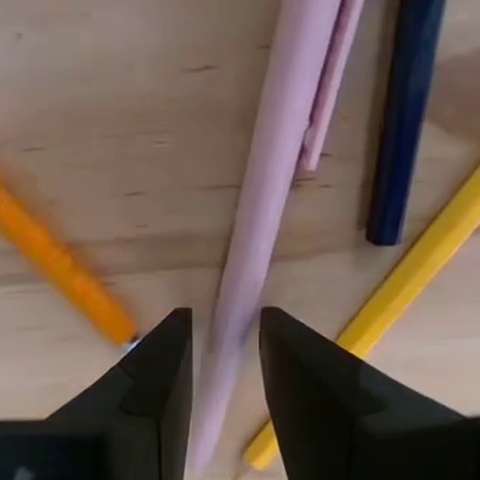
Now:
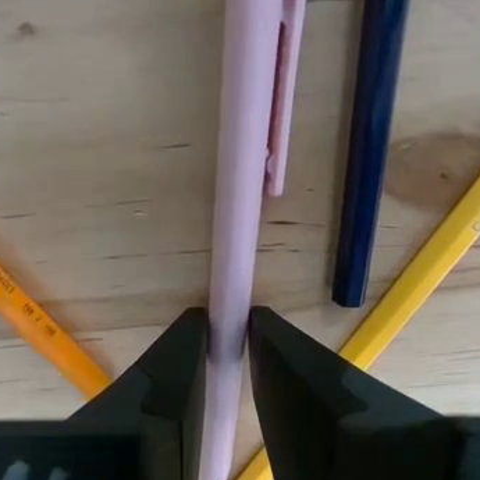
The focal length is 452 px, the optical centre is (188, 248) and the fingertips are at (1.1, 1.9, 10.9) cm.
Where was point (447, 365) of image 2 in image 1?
out of view
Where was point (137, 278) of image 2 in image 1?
[160, 217]
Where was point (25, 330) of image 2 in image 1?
[44, 274]
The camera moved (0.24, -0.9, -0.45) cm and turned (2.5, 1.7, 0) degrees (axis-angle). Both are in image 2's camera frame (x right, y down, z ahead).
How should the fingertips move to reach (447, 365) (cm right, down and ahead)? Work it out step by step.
Same point in image 1: out of view, so can't triangulate
Depth by eye ~ 11.1 cm
Right of the camera = (x - centre x) * depth / focal length = (447 - 188) * 11.1 / 452 = 6.4 cm
Down from the camera = (y - centre y) * depth / focal length = (365 - 248) * 11.1 / 452 = 2.9 cm
Offset = (right, down, depth) - fingertips = (6.4, 2.9, 11.1) - (1.1, 1.9, 10.9) = (5.3, 1.0, 0.2) cm
Between the fingers? no
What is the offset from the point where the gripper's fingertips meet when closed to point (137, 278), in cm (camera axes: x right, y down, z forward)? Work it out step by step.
Same point in image 1: (160, 217)
Lens distortion: small
Without the rotation = (160, 217) rotated by (-2.5, -1.7, 0) degrees = (147, 237)
Disparity in y = 237 - 278 = -41 px
Pixels from centre = 237 - 248 = -11 px
Depth = (focal length * move down - pixels from centre * move ahead) / disparity = (452 * (-0.9) - (-11) * (-0.45)) / (-41) = (-406.8 - 4.95) / (-41) = -411.75 / (-41) = 10.0 cm
Right of the camera = (x - centre x) * depth / focal length = (137 - 188) * 10.0 / 452 = -1.1 cm
Down from the camera = (y - centre y) * depth / focal length = (278 - 248) * 10.0 / 452 = 0.7 cm
Offset = (right, down, depth) - fingertips = (-1.1, 0.7, 10.0) - (1.1, 1.9, 10.9) = (-2.2, -1.2, -0.9) cm
Between the fingers? maybe
